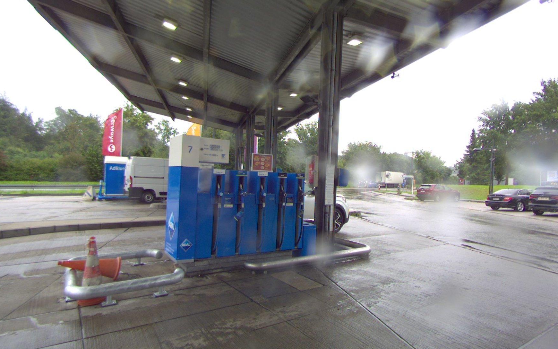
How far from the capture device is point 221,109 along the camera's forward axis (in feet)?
64.5

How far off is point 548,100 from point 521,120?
4803mm

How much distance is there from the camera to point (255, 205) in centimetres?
531

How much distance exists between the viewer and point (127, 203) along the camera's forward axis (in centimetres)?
1538

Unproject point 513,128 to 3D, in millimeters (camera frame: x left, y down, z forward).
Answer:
(-35172, -6556, 48194)

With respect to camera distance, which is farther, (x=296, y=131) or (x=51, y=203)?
(x=296, y=131)

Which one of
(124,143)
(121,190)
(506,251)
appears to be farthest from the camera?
(124,143)

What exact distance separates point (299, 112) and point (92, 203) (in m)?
12.4

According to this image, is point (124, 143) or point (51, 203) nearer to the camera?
point (51, 203)

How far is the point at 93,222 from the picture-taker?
27.4 feet

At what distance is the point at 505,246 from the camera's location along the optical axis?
7.57 m

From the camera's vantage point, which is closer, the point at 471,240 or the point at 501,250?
the point at 501,250

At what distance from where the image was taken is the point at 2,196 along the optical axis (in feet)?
57.8

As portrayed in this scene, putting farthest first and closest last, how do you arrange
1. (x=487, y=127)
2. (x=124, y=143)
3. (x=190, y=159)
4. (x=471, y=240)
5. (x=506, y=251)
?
(x=487, y=127) > (x=124, y=143) > (x=471, y=240) > (x=506, y=251) > (x=190, y=159)

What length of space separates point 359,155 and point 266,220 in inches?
2869

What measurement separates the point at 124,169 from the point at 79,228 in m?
10.7

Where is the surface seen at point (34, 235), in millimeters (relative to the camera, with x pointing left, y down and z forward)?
(5657, 1349, 7160)

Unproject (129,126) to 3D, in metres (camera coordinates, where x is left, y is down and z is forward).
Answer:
(20.69, -6.42, 43.35)

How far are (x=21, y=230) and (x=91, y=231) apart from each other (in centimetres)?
151

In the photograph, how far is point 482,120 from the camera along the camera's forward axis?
5274 cm

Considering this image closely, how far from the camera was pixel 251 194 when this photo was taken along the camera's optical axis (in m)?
5.24

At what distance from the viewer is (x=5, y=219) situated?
8504mm

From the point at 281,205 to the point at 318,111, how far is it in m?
2.10
